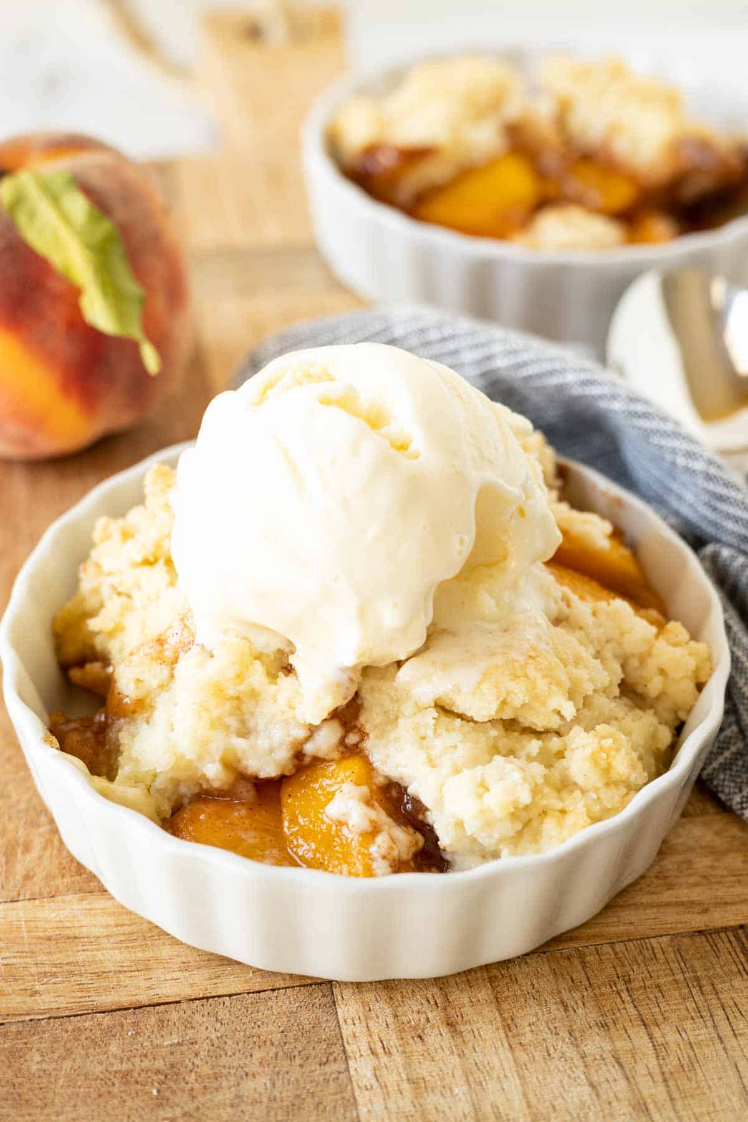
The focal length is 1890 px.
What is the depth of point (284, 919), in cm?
29.9
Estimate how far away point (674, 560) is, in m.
0.360
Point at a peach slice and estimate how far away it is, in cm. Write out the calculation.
Position in the image: (330, 830)
Edges: (290, 775), (405, 871)
Apparent size = √((405 - 290)² + (871 - 775)²) = 150 px
Physical size ≈ 2.4 cm
Distance from the camera = focal length × physical size / apparent size = 1890 × 2.4 / 150 = 30.2 cm
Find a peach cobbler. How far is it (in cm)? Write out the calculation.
Position in the image: (368, 632)
Edges: (76, 591), (709, 672)
Apparent size = √((709 - 76)² + (672 - 591)²) = 638 px
Physical size ≈ 10.4 cm
Distance from the camera = focal length × physical size / apparent size = 1890 × 10.4 / 638 = 30.8 cm
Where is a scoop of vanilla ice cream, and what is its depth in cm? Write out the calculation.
Position in the image: (350, 508)
Edges: (182, 586), (512, 431)
Apparent size = √((512 - 182)² + (586 - 431)²) = 365 px
Physical size ≈ 5.8 cm
Distance from the camera = focal length × physical size / apparent size = 1890 × 5.8 / 365 = 30.0 cm
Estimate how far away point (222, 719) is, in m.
0.310
